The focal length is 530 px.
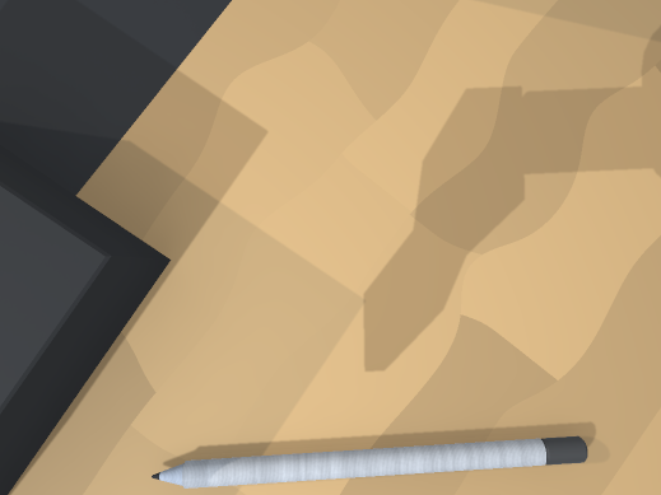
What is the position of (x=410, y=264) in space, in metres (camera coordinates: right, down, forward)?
(0.027, 0.006, 0.181)

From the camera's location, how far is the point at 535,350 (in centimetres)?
18.0

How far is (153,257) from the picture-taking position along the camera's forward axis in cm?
16.3

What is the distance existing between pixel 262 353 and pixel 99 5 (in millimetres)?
130

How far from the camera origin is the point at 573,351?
0.590ft

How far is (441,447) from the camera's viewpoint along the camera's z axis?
0.567 feet

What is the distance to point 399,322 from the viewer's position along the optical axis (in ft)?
0.590

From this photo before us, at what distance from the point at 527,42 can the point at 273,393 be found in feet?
0.490

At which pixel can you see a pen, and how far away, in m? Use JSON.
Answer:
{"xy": [376, 462], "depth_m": 0.170}

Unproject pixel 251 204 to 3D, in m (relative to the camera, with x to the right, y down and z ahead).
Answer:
(-0.027, -0.015, 0.181)

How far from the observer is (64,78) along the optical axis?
7.21 inches

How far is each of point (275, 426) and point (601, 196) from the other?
0.448ft

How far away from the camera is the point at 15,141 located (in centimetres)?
18.2

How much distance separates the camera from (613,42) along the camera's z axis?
185mm

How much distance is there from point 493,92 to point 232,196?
0.317 ft
